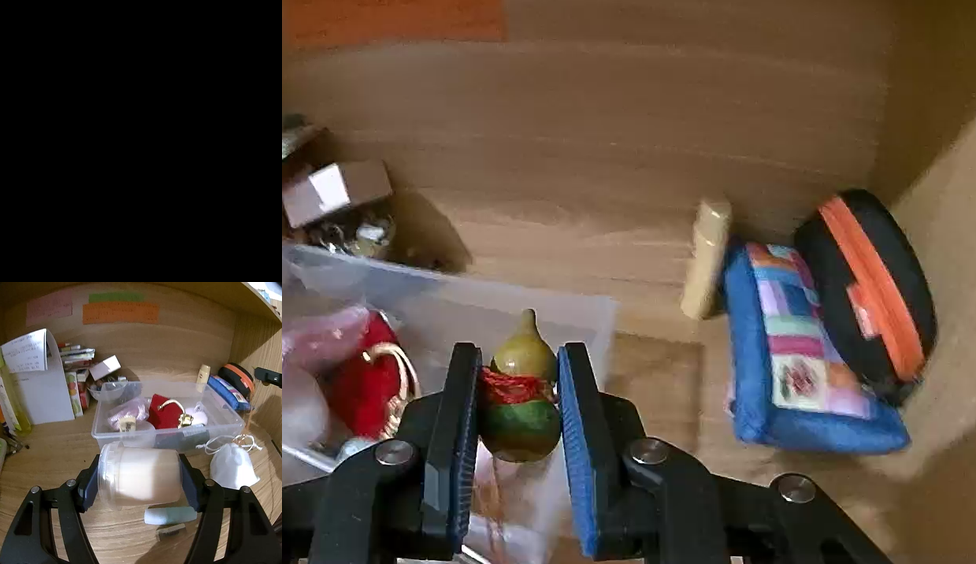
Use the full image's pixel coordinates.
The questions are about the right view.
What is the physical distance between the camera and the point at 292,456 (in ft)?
0.604

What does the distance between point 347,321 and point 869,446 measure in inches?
13.86

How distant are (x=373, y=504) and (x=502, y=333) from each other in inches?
10.44

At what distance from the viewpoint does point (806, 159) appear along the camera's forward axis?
377 mm

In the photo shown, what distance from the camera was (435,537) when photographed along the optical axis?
0.063 m

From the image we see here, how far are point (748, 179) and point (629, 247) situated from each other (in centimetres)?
11.9

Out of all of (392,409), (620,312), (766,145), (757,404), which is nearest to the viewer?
(392,409)

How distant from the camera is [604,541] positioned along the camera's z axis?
6.9 cm

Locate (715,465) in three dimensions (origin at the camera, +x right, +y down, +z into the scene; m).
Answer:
(0.059, 0.117, 0.296)

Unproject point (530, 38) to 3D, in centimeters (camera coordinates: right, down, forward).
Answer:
(-6.8, -18.3, 32.8)

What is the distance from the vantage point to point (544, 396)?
109 millimetres

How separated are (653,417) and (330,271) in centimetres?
26.1

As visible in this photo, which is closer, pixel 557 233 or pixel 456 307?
pixel 456 307

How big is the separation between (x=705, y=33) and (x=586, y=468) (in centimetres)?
33.2

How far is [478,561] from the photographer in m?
0.186

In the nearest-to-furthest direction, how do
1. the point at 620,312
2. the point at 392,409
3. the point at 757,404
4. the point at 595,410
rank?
the point at 595,410 → the point at 392,409 → the point at 757,404 → the point at 620,312

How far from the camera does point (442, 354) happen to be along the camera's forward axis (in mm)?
340

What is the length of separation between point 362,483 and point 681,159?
0.354 metres

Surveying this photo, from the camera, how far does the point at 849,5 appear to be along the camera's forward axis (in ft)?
0.997

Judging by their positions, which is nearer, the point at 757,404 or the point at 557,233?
the point at 757,404

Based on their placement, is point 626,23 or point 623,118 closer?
point 626,23

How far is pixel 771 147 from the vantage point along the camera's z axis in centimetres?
37.3

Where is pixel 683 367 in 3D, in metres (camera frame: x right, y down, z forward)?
(0.043, 0.064, 0.368)
